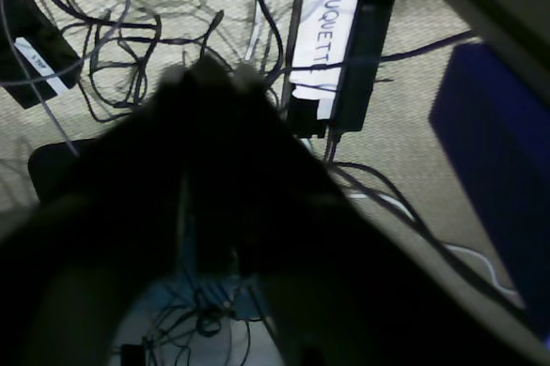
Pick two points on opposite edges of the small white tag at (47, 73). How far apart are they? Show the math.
Actual size ≈ 9.4 cm
Endpoints: (17, 37), (64, 94)
Apparent size = √((64 − 17)² + (94 − 37)²) = 74 px
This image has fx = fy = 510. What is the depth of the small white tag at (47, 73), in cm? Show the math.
Depth = focal length × actual size / apparent size = 510 × 9.4 / 74 = 64.8 cm
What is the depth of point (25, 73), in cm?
65.5
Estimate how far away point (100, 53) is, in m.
0.705
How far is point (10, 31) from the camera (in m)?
0.620
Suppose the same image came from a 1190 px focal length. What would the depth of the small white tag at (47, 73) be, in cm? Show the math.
Depth = focal length × actual size / apparent size = 1190 × 9.4 / 74 = 151.2 cm
